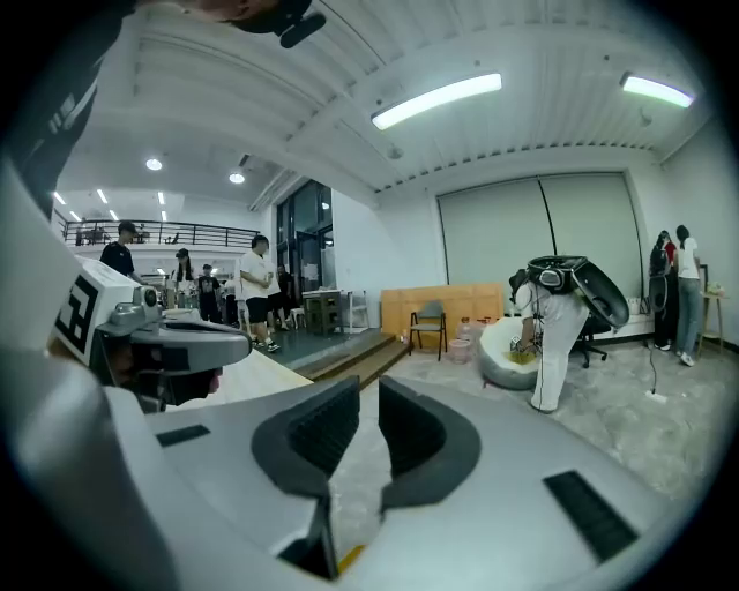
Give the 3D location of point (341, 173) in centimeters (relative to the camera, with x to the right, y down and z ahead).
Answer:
(-39.3, -176.8, 233.7)

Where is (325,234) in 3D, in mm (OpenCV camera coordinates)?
(-1202, -1581, 4765)

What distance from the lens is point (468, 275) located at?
2.556m

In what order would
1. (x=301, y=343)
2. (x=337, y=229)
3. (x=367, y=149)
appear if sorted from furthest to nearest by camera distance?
(x=337, y=229)
(x=301, y=343)
(x=367, y=149)

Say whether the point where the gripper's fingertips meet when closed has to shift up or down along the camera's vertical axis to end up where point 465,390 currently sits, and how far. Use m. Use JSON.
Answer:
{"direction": "down", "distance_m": 0.889}

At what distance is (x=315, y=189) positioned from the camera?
4.851 metres

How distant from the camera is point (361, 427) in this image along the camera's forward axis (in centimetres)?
108.5

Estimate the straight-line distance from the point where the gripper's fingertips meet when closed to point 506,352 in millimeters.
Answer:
2036

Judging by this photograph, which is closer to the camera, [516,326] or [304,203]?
[516,326]

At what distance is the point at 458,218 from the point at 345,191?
1896mm

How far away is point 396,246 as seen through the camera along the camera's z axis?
3085mm

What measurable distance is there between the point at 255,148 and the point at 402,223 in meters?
2.471

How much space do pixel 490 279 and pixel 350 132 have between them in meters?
2.786

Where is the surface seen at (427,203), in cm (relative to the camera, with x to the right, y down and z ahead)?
(103.4, -147.8, 270.3)

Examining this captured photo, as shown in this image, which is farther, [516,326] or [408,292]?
[408,292]

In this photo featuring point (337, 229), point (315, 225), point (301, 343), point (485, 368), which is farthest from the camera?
point (315, 225)

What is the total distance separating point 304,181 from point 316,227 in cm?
190.2

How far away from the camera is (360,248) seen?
138.54 inches

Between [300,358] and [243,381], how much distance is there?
147.9 cm

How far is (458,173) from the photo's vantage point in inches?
90.41

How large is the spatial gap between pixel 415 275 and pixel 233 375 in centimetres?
280.0

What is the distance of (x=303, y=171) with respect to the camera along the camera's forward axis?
193.2cm

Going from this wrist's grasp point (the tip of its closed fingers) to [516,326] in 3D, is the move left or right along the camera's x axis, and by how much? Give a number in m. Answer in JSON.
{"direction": "right", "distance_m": 1.700}

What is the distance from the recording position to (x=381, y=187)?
295.6 centimetres

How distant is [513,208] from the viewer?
2047 mm

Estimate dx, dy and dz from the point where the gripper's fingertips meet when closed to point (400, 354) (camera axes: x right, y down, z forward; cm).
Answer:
(47.1, 86.1, 223.9)

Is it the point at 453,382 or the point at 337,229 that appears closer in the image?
the point at 453,382
